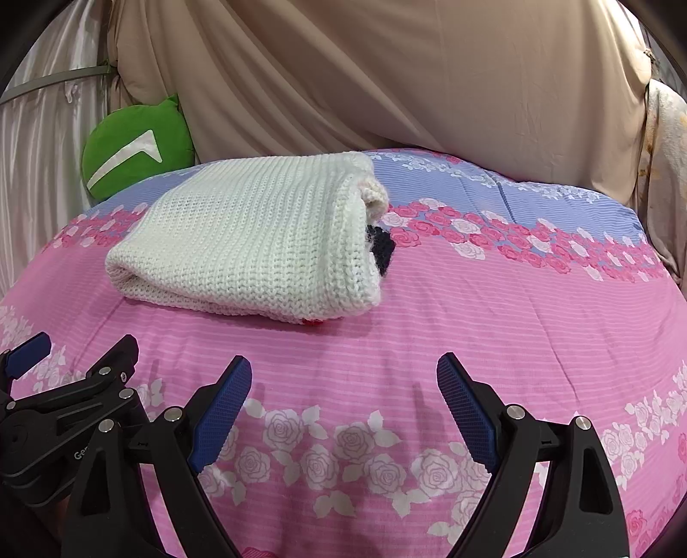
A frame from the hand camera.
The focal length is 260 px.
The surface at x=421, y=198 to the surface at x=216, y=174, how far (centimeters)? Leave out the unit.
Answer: 24.7
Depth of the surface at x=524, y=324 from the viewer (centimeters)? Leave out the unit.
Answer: 18.2
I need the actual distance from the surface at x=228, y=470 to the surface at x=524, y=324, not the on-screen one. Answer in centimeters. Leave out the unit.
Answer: 23.4
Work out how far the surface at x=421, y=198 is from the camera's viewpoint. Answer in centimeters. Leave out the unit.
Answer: 32.0
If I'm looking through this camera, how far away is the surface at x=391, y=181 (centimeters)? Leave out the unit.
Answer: 34.6
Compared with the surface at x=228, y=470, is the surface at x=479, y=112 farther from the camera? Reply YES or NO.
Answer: YES
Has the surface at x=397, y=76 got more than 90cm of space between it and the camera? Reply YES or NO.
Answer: NO
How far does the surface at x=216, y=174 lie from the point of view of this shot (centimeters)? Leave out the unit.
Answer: 24.0
